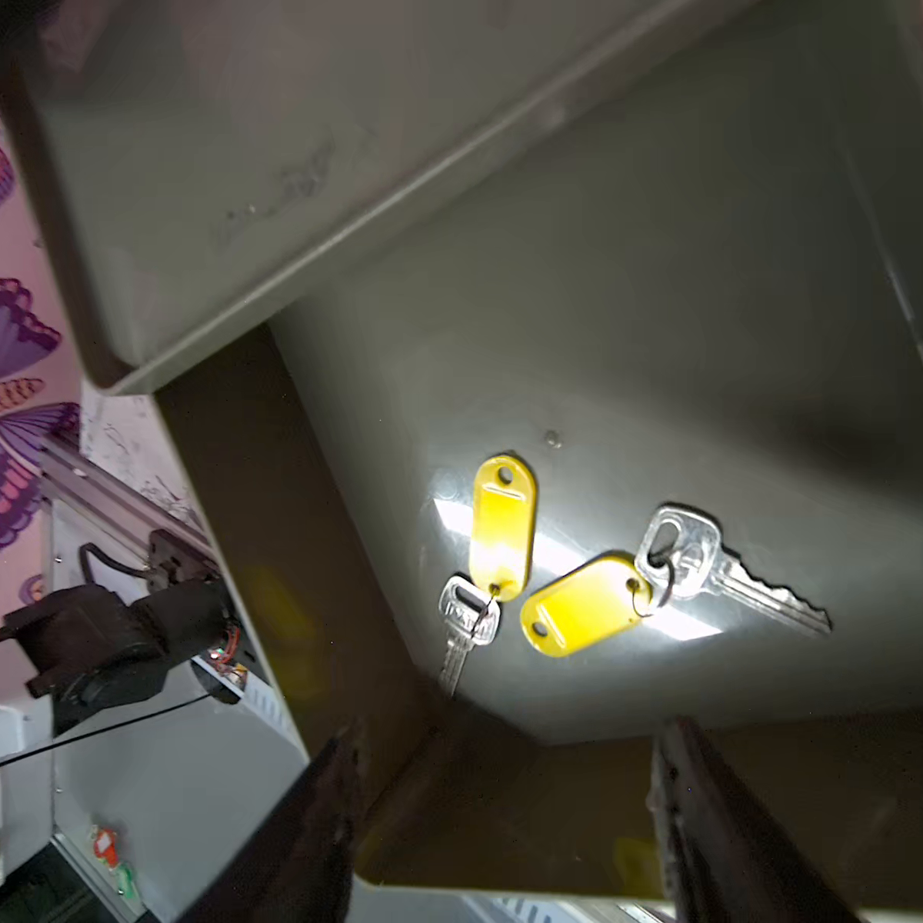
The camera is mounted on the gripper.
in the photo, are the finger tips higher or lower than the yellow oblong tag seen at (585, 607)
lower

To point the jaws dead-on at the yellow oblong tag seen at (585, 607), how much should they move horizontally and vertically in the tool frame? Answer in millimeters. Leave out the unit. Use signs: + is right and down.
(22, 30)

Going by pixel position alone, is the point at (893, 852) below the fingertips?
yes

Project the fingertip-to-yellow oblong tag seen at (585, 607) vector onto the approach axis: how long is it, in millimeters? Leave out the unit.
69

